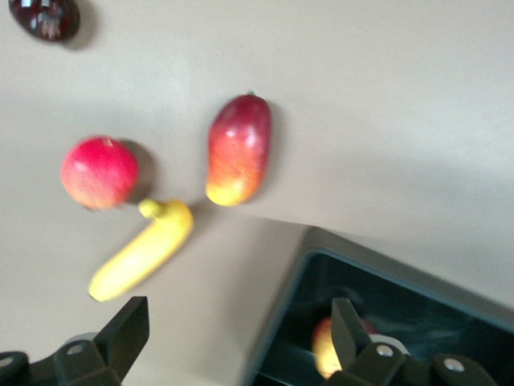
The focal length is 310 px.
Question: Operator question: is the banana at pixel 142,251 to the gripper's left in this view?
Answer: yep

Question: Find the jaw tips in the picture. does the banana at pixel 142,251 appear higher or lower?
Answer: In the picture, the banana at pixel 142,251 appears higher than the jaw tips.

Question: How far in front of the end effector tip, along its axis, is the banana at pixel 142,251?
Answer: Along the tool axis, the banana at pixel 142,251 sits beyond the tool tip by 20.0 centimetres.

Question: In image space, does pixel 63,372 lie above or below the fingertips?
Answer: Pixel 63,372 appears below the fingertips in the shot.

